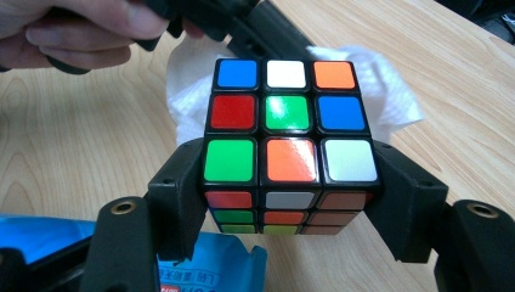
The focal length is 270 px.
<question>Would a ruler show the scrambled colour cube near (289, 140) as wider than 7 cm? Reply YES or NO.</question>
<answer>NO</answer>
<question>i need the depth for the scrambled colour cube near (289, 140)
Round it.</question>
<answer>3 in</answer>
